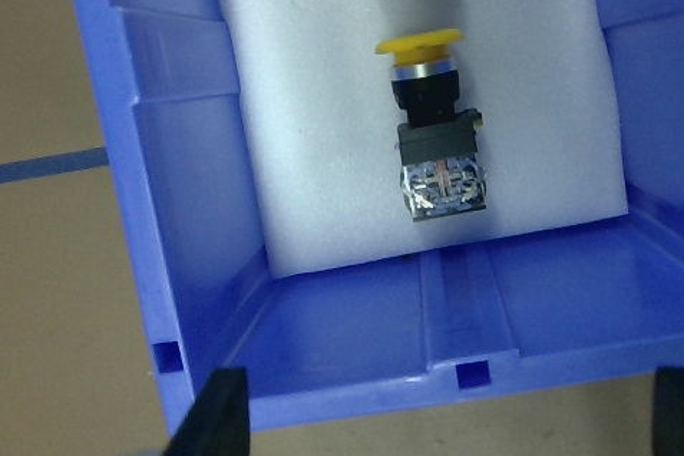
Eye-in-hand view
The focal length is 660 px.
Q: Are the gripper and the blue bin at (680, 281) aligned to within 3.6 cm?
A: no
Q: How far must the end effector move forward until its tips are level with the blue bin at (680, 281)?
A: Approx. 82 mm.
